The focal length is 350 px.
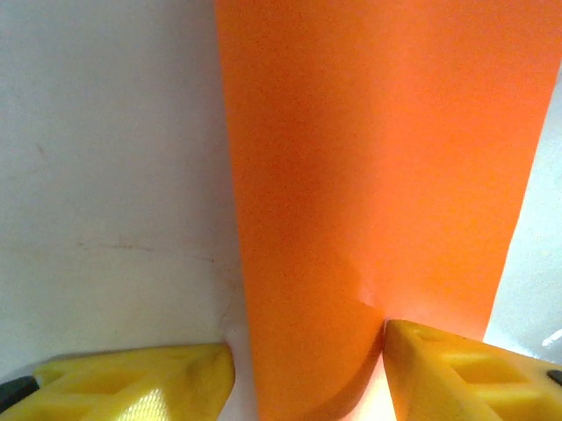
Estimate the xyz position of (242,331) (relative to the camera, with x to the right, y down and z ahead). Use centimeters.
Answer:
(-0.9, 2.8, 8.0)

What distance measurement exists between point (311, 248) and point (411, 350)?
3.2 cm

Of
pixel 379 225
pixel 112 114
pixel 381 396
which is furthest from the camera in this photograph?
pixel 381 396

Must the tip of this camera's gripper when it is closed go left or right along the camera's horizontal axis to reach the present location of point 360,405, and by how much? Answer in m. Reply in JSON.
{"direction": "right", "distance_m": 0.022}

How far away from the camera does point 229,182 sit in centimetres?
6.4

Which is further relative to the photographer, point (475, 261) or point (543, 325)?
point (543, 325)

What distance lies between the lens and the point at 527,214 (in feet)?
0.304

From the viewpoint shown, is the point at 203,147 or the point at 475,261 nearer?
the point at 203,147

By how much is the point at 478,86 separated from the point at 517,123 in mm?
16

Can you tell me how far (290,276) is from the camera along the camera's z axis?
0.073 m

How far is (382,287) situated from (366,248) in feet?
0.045

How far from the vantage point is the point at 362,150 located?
6.7 cm

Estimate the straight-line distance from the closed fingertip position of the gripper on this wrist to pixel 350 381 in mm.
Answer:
21

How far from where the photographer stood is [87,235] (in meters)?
0.062

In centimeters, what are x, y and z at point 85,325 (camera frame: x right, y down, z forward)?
(-4.0, 2.4, 7.0)

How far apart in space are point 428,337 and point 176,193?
2.54 inches

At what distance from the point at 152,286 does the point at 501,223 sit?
0.088m

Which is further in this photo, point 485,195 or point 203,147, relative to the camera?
point 485,195

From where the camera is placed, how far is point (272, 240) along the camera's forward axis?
0.228ft

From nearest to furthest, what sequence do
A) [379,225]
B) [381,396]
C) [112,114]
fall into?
[112,114] → [379,225] → [381,396]

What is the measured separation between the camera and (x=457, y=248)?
0.088 m

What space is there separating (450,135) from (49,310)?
0.089 metres

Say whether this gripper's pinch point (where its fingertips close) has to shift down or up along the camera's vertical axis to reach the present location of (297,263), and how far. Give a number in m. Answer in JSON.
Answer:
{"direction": "up", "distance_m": 0.024}

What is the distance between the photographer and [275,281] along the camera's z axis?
0.073m

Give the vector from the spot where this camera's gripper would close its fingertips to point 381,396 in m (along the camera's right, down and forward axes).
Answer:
(0.029, 0.023, 0.012)

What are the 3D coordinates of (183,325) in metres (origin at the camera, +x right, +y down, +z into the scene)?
(-0.022, 0.026, 0.077)

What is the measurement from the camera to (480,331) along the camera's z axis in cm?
11.0
